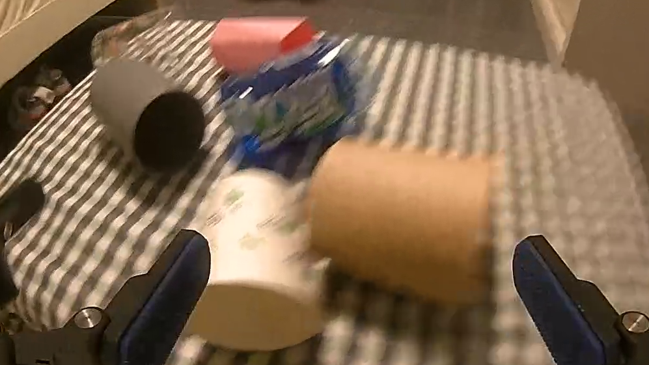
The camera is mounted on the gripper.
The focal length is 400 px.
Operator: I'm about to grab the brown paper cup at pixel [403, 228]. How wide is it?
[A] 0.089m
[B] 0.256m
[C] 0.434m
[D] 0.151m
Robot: A
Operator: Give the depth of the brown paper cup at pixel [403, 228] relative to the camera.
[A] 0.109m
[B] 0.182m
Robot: B
